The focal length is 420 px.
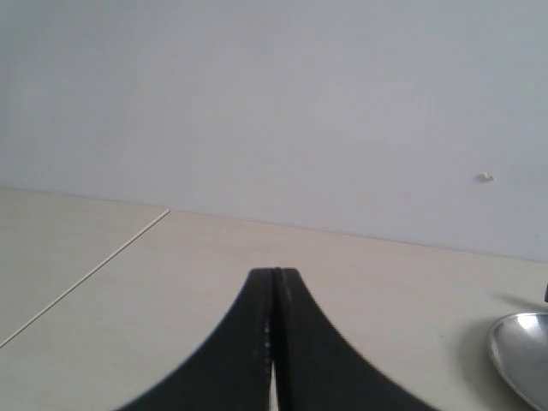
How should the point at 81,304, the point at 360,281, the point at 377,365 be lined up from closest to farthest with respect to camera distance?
the point at 377,365 → the point at 81,304 → the point at 360,281

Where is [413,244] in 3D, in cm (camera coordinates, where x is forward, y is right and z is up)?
(68.5, 22.9, -9.4)

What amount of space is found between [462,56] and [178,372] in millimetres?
615

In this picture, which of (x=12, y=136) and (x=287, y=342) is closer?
(x=287, y=342)

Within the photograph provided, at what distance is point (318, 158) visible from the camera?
67.6cm

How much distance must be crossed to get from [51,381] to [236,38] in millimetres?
491

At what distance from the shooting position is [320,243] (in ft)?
2.212

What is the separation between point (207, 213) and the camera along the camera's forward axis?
0.758 m

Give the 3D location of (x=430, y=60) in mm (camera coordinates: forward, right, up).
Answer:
(589, 219, 175)

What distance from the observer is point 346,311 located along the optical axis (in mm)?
506

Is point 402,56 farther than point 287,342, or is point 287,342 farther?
point 402,56

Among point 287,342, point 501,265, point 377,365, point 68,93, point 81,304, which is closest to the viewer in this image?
point 287,342

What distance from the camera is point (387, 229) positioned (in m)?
0.693

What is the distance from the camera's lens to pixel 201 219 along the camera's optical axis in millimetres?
738

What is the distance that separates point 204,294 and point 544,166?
50.4 cm

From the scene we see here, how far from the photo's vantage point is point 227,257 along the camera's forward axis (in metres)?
0.617

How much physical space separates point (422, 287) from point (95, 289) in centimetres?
42.0

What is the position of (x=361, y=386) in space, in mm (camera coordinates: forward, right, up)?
(65, 14, -30)

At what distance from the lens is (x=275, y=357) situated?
0.331ft

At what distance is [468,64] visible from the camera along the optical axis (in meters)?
0.581

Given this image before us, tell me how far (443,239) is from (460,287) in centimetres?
12.0

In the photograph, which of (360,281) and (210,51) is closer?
(360,281)

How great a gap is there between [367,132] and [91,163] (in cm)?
49.5
